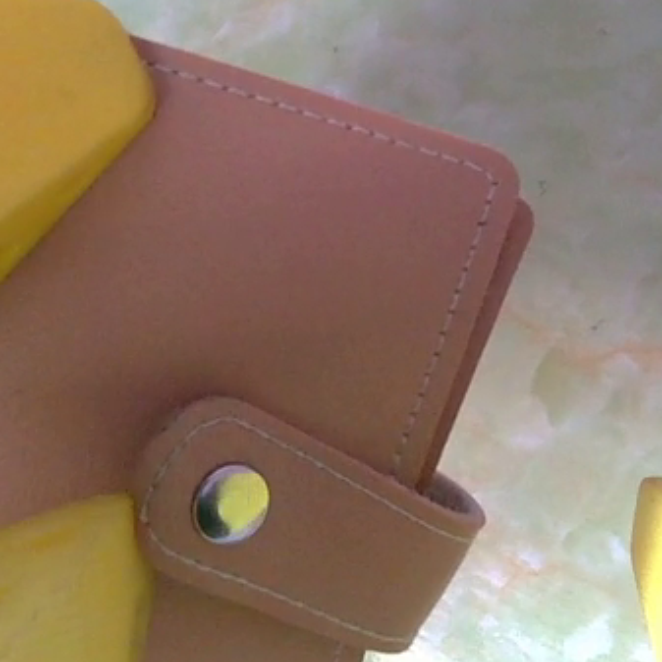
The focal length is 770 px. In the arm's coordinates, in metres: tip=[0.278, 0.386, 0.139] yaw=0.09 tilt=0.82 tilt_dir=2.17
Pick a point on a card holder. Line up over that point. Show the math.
Card holder: at (295, 281)
Going straight down, the gripper lands at: (393, 522)
Error right in the picture ≈ -0.005 m
Error up in the picture ≈ 0.029 m
Picture right, in the arm's axes = (cos(yaw), sin(yaw)) = (cos(0.09), sin(0.09)) = (0.996, 0.090)
Picture up, in the arm's axes = (-sin(yaw), cos(yaw)) = (-0.090, 0.996)
Move = error right × picture right + error up × picture up = -0.005 × (0.996, 0.090) + 0.029 × (-0.090, 0.996) = (-0.008, 0.028) m
New position = tip + move = (0.278, 0.386) + (-0.008, 0.028) = (0.270, 0.414) m
Distance to move = √((-0.008)² + 0.028²) = 0.029 m
Lined up to begin with (within 0.02 m)? 0.029 ≥ 0.02, so no
